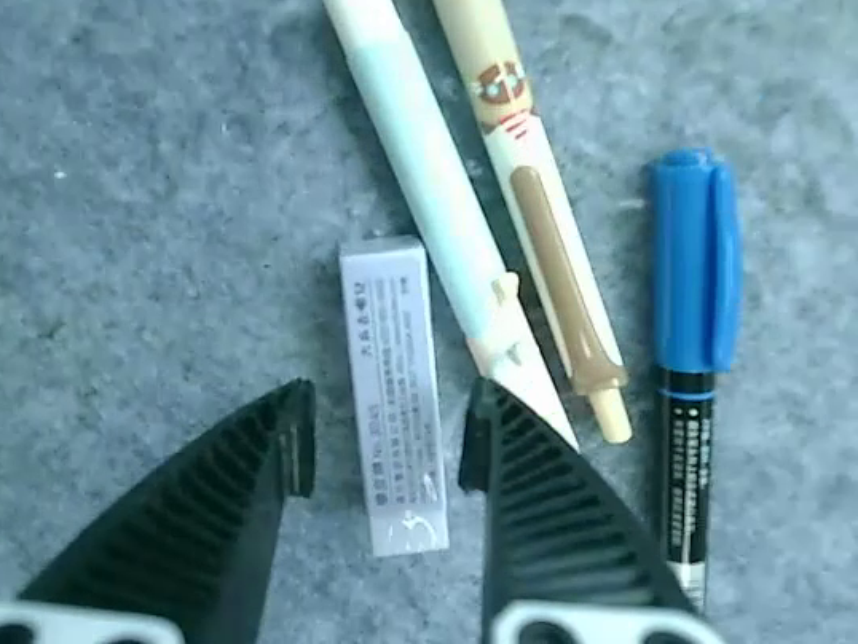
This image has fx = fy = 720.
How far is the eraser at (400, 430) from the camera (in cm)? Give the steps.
Real size ≈ 6.0 cm
Edges: (380, 237), (413, 551)
Size in pixels = sqrt((413 - 380)^2 + (551 - 237)^2) = 316 px
Depth = focal length * real size / size in pixels = 720 * 6.0 / 316 = 13.7 cm
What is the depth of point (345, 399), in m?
0.15
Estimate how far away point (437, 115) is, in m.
0.13
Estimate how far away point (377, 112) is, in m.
0.13
